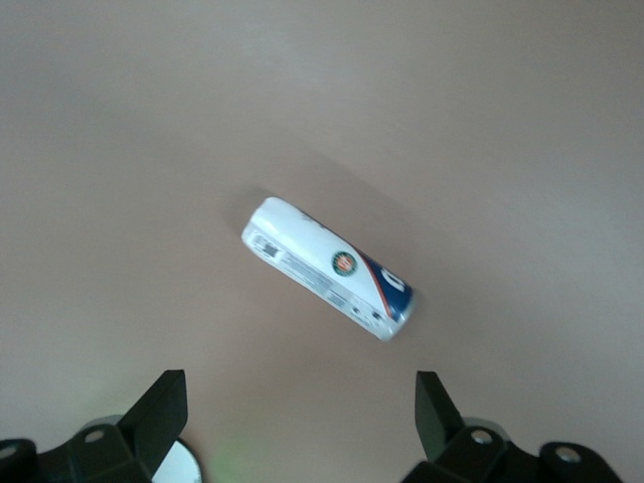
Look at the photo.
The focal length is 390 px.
Query: In the real world, how wide is the can? Give it in millimeters.
Result: About 72 mm, judging by the image.
Query: Let me know the length of the can. Give it in millimeters.
Result: close to 217 mm
Query: Estimate the camera's range to the can. Give it in millimeters.
Result: Roughly 437 mm from the viewpoint.
